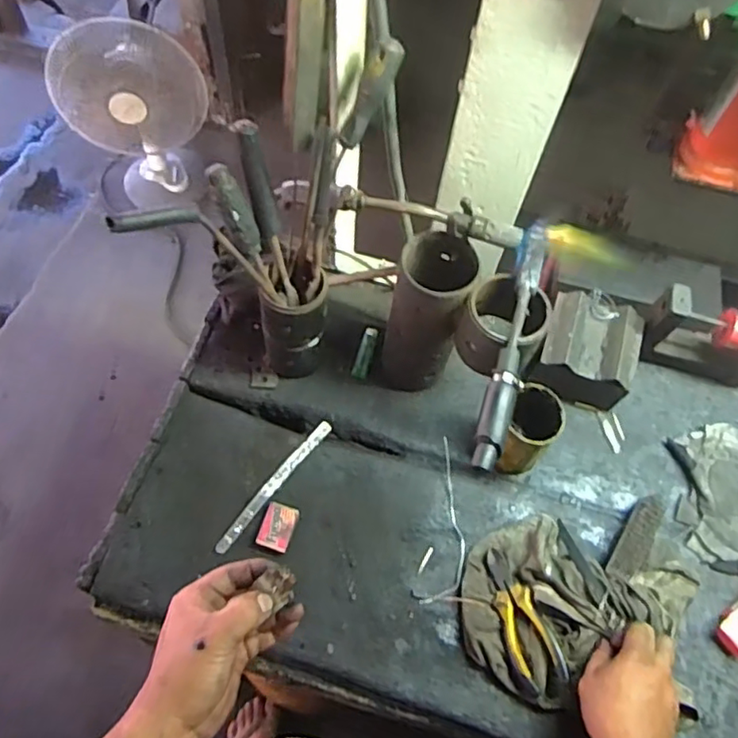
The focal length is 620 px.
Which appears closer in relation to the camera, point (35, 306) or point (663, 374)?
point (663, 374)

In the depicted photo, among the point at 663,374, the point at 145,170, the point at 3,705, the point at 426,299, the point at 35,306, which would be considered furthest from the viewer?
the point at 145,170

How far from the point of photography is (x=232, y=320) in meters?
0.898

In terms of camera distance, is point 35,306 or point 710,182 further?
point 35,306

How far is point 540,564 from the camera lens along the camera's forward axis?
72.7cm

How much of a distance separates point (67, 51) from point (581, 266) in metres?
1.516

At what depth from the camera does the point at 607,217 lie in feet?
5.091

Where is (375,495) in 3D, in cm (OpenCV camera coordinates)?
(0.9, 16.4, 80.4)

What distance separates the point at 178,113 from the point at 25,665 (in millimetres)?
1649

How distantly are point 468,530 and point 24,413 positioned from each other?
1.462 meters

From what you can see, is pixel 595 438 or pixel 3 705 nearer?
pixel 595 438

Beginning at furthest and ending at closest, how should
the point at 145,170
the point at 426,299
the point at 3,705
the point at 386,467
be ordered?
the point at 145,170 → the point at 3,705 → the point at 386,467 → the point at 426,299

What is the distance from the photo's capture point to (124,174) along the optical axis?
221.9 cm

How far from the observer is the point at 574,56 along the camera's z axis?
744 mm

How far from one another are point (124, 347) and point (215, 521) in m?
1.295

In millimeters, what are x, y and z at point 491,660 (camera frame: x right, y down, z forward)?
(138, 328, 701)

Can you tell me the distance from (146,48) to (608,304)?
1.679 metres

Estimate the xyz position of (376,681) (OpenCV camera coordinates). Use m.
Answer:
(0.008, 0.349, 0.696)

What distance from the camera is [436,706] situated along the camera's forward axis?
2.283ft

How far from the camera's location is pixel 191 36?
81.54 inches

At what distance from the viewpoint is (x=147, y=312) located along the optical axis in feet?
6.498

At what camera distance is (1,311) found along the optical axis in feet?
7.476

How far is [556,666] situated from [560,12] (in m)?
0.730
